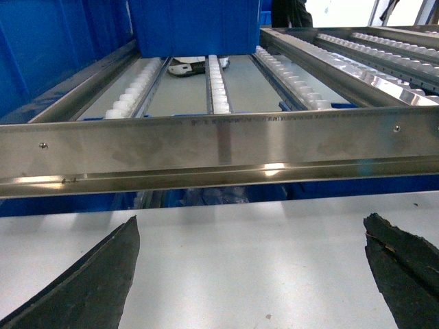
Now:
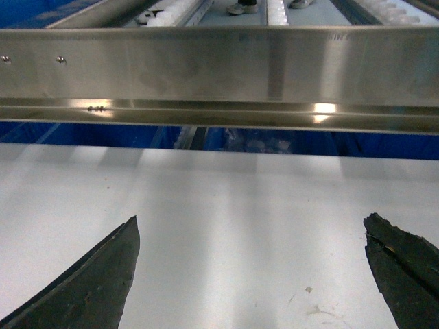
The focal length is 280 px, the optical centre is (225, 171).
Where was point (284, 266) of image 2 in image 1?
[246, 299]
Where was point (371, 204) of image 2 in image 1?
[310, 237]
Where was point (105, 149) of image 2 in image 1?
[76, 215]
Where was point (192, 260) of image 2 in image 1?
[167, 307]
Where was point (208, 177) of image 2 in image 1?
[174, 231]
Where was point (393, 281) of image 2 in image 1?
on the gripper
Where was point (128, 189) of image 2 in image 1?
hidden
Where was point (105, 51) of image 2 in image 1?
[83, 137]
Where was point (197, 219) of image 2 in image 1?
[168, 269]
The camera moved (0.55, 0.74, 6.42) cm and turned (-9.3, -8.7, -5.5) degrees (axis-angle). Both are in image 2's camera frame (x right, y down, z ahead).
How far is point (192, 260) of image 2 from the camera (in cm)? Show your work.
Same point in image 1: (167, 307)
Lens distortion: small
Corrected for the turn = (167, 307) rotated by (9.3, 8.7, 5.5) degrees = (203, 249)
Parallax in x = 203 - 192 = 11 px
Pixels from centre = 203 - 225 = -22 px
Depth = (focal length * move right - pixels from centre * move ahead) / parallax = (280 * 0.55 - (-22) * 6.42) / 11 = (154 - (-141.24)) / 11 = 295.24 / 11 = 26.8 cm
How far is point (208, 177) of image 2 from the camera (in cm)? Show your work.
Same point in image 1: (174, 231)
Lens distortion: small
Corrected for the turn = (174, 231) rotated by (9.3, 8.7, 5.5) degrees = (215, 181)
Parallax in x = 215 - 208 = 7 px, too small to triangulate
Estimated depth ≈ 34.7 cm
